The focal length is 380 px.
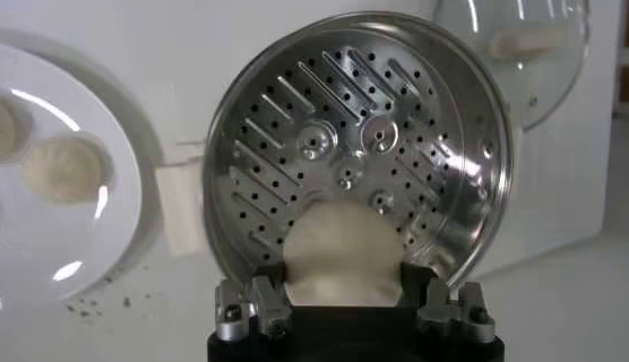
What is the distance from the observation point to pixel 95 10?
432 millimetres

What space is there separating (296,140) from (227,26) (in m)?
0.200

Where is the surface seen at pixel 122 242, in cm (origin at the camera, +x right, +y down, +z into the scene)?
(-24.7, 7.9, 48.7)

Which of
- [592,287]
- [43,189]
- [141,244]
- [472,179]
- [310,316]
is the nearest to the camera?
[310,316]

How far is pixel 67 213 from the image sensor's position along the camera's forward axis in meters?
0.472

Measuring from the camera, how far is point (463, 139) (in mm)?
409

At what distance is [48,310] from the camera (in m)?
0.499

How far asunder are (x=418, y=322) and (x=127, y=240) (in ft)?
1.445

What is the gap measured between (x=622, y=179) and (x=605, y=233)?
0.307 meters

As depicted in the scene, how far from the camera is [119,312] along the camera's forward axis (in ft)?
1.716

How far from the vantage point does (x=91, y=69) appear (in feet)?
1.459

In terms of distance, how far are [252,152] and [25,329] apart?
0.412m

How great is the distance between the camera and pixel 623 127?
51.38 inches

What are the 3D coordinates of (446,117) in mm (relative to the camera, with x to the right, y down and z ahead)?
(144, -70, 405)

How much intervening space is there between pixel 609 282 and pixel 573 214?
0.444 feet

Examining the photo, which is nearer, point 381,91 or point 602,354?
point 381,91

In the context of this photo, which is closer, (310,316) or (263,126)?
(310,316)

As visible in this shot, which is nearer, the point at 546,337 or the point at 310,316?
the point at 310,316

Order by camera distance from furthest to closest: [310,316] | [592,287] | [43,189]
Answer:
[592,287], [43,189], [310,316]

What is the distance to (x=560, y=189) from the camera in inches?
26.17

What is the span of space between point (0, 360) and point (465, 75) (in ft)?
2.180

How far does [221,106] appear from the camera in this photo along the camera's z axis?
29.2 centimetres

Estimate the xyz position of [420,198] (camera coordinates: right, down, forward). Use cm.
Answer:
(12.1, 2.0, 42.4)
